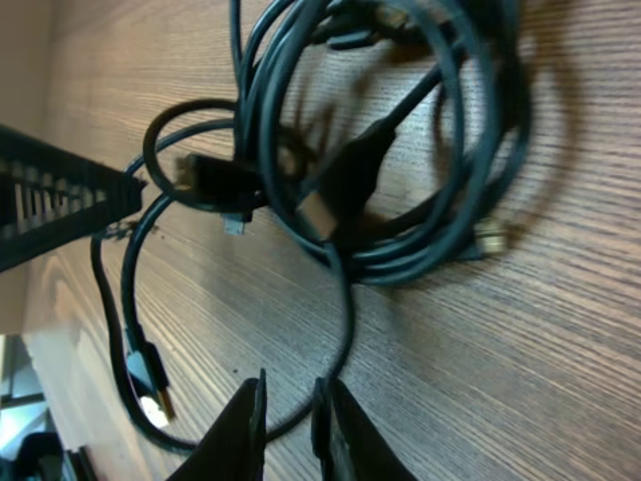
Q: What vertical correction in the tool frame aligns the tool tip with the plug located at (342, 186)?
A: Up: 0.9in
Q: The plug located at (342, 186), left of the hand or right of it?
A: Right
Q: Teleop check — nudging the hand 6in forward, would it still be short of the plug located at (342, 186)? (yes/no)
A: No
